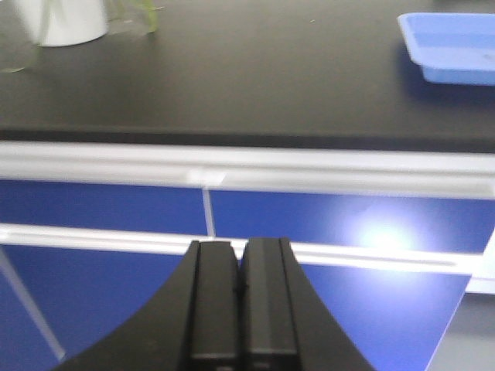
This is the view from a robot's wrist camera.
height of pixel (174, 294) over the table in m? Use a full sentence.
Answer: Measured up from the table, pixel (174, 294) is at 0.15 m.
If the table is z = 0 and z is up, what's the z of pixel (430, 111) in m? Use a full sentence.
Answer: Pixel (430, 111) is 0.00 m above the table.
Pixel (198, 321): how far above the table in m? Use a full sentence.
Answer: Measured up from the table, pixel (198, 321) is at 0.15 m.
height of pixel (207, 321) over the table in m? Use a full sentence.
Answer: Measured up from the table, pixel (207, 321) is at 0.15 m.
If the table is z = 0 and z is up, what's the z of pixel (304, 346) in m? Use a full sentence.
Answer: Relative to the table, the height of pixel (304, 346) is 0.16 m.
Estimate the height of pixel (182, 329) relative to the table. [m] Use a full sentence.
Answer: Relative to the table, the height of pixel (182, 329) is 0.16 m.
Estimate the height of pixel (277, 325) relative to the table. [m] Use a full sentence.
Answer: Measured up from the table, pixel (277, 325) is at 0.15 m.
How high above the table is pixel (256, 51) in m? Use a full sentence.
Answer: Pixel (256, 51) is 0.00 m above the table.
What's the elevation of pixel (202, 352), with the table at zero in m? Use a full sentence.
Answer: Relative to the table, the height of pixel (202, 352) is 0.15 m.
